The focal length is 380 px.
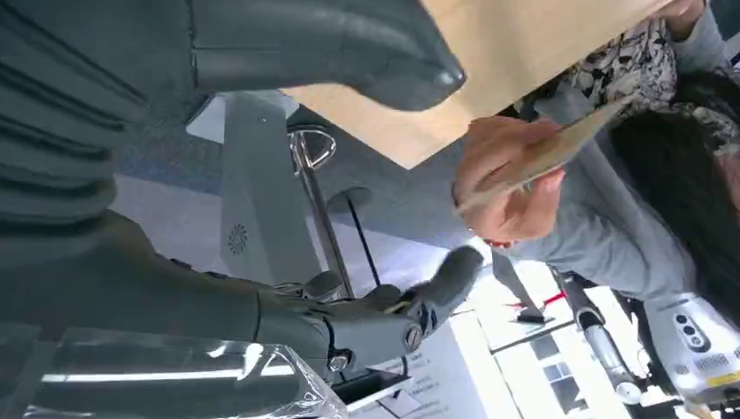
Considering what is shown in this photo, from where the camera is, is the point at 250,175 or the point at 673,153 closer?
the point at 673,153

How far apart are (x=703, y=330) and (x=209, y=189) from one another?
2005mm

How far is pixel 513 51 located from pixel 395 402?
1.80 meters

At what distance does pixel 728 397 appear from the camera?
1.28m

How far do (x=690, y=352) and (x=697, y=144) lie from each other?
111.5cm

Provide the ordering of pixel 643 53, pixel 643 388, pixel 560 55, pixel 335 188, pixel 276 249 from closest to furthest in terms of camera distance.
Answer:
1. pixel 560 55
2. pixel 643 53
3. pixel 276 249
4. pixel 643 388
5. pixel 335 188

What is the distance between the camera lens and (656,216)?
0.60 metres

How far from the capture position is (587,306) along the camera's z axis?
161.4cm

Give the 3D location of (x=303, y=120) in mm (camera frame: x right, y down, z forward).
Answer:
(-273, -366, 1570)

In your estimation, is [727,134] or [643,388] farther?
[643,388]

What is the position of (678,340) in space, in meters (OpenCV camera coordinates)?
(1.089, 0.463, 1.328)

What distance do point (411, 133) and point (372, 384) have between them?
753mm

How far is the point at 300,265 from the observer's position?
112.6 centimetres

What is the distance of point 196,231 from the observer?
2013mm

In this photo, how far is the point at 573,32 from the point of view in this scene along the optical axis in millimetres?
453

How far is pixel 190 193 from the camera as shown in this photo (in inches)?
67.63

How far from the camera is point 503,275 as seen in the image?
3398 millimetres

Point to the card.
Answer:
(535, 155)
